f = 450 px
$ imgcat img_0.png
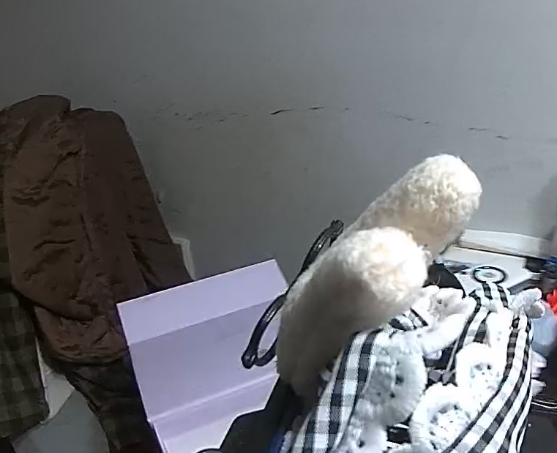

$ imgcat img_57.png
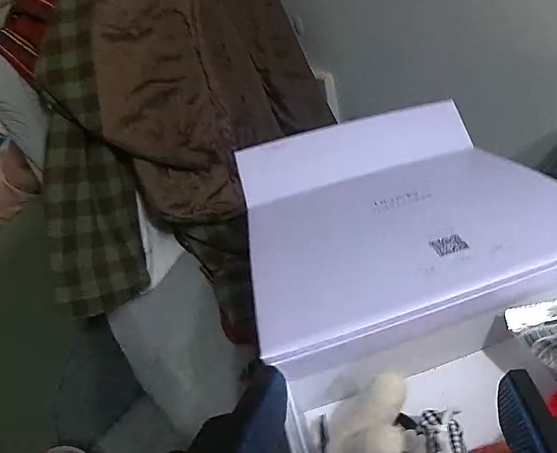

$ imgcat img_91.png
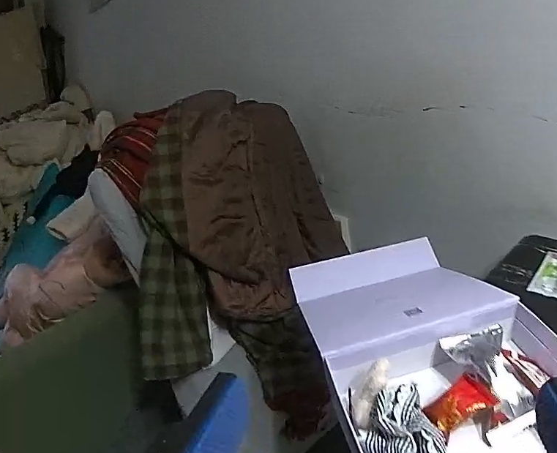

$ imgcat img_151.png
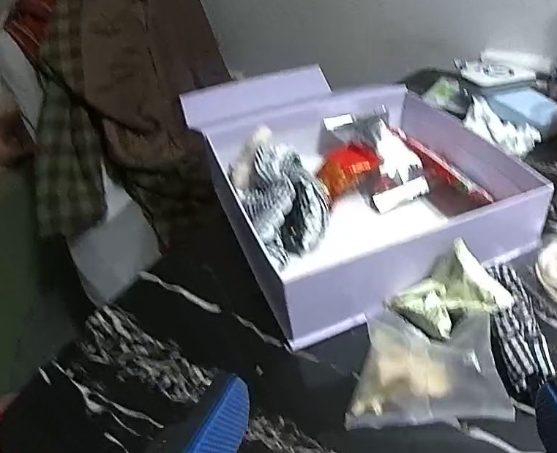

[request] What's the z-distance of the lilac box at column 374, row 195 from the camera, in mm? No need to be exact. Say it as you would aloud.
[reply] three hundred eighty-one millimetres
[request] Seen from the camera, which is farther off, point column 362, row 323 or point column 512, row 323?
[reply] point column 362, row 323
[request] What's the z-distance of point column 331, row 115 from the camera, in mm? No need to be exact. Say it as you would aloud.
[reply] four hundred forty-eight millimetres
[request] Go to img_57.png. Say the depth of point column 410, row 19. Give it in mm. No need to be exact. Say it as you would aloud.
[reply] five hundred fifty-four millimetres
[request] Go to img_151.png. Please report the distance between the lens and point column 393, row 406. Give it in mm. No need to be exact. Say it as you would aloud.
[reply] two hundred thirty-one millimetres
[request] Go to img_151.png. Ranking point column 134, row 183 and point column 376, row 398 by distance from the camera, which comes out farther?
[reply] point column 134, row 183
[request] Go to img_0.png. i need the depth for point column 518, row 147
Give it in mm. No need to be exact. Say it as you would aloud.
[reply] five hundred fourteen millimetres
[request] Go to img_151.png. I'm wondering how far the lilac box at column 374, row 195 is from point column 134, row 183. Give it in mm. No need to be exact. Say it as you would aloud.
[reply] five hundred eighty-seven millimetres
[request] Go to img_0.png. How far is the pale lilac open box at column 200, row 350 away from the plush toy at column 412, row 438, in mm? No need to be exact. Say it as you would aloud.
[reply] three hundred ninety-one millimetres
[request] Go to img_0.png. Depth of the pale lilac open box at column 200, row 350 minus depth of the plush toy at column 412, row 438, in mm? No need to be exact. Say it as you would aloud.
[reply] three hundred sixty-eight millimetres
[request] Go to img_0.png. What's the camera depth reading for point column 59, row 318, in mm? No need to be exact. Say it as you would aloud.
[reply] six hundred forty-seven millimetres
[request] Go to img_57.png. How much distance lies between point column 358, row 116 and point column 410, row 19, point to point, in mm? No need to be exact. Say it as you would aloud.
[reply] two hundred twenty-four millimetres
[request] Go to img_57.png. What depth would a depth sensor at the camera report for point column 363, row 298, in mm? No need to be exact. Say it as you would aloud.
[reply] two hundred sixteen millimetres
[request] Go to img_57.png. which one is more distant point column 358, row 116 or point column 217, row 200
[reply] point column 358, row 116
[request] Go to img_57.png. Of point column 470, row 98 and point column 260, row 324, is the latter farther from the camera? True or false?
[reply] false
